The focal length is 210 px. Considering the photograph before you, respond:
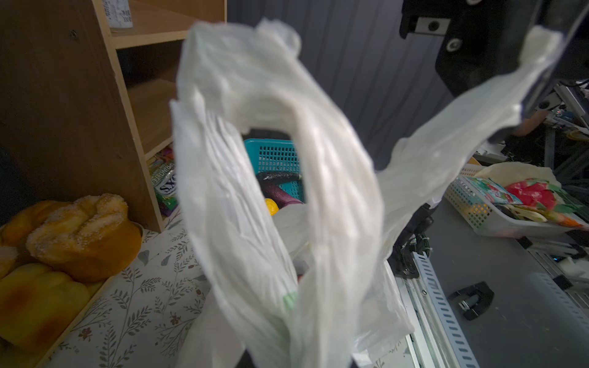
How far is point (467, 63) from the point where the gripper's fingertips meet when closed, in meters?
0.143

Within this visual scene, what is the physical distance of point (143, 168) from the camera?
333mm

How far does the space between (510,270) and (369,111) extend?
0.559 meters

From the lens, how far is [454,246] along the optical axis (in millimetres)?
578

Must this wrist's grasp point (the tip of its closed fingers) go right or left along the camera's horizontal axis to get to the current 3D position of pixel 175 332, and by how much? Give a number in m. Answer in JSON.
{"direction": "left", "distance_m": 0.043}

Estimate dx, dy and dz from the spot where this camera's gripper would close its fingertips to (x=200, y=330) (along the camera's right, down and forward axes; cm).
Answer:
(-8.3, 7.1, 9.0)

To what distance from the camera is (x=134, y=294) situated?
0.339m

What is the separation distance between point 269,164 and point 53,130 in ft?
1.358

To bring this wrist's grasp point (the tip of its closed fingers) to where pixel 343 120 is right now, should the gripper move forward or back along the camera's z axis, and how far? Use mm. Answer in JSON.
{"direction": "back", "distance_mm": 42}

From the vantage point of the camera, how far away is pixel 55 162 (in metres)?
0.354

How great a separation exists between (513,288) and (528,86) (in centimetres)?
70.0

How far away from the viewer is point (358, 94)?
2.069 feet

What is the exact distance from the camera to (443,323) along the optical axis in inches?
16.12

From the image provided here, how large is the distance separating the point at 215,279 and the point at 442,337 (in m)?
0.075

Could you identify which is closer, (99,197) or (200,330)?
(200,330)

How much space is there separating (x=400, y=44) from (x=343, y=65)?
0.500 ft

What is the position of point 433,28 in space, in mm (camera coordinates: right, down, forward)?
(87, -91, 129)

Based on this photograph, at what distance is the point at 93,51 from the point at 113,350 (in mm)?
363

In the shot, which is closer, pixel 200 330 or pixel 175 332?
pixel 175 332

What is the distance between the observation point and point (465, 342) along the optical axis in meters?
0.390

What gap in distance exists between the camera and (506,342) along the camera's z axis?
1.340ft

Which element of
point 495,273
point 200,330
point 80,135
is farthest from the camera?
point 495,273

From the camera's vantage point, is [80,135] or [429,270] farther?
[429,270]

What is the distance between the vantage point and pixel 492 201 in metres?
0.625

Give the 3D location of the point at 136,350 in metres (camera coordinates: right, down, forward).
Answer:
(-0.048, 0.047, 0.062)

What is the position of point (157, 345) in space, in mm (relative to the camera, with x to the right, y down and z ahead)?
(-45, 49, 67)

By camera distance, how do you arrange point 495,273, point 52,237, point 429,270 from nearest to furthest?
point 52,237
point 429,270
point 495,273
